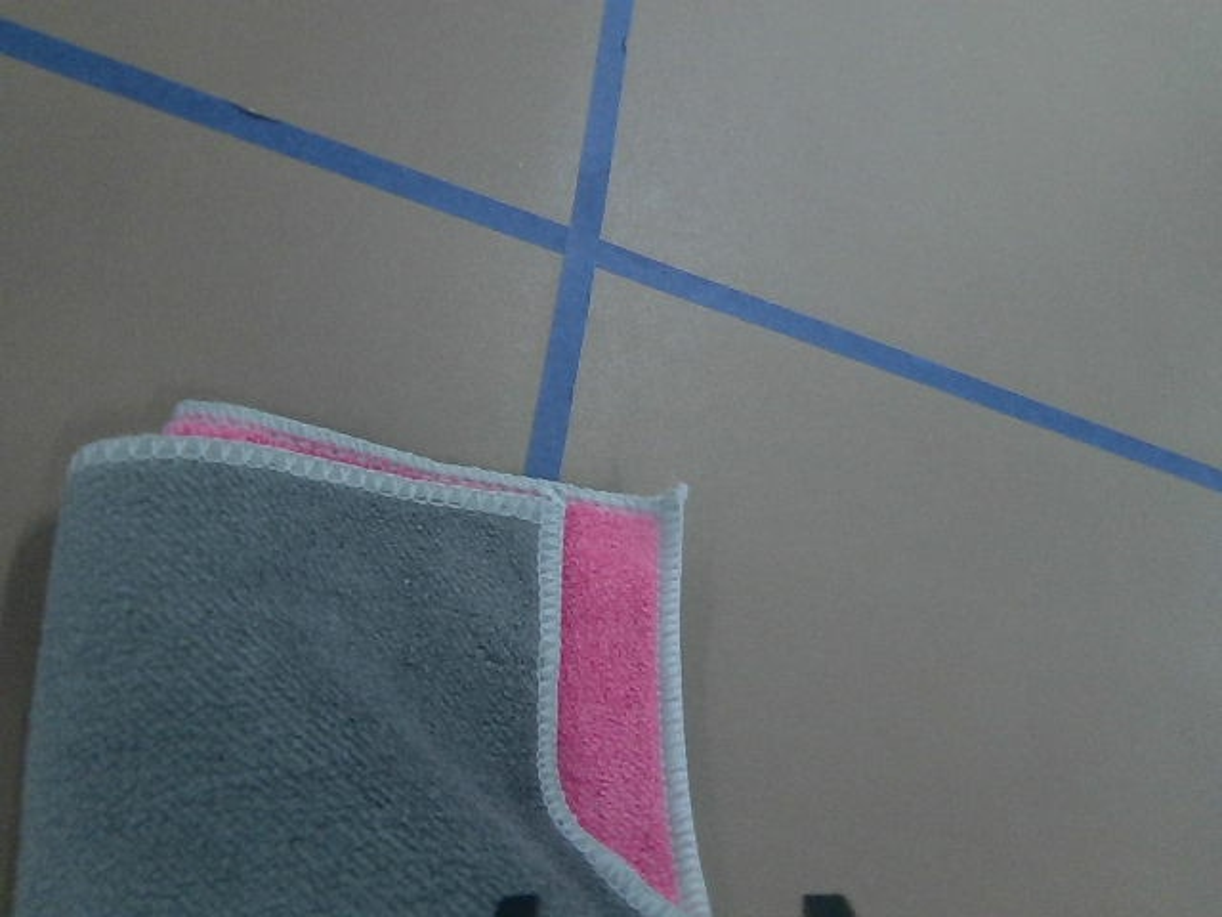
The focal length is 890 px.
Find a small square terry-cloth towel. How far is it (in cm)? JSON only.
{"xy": [287, 705], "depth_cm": 17.6}
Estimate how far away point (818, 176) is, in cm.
31.8
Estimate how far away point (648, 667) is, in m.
0.228
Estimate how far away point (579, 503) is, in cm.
23.7
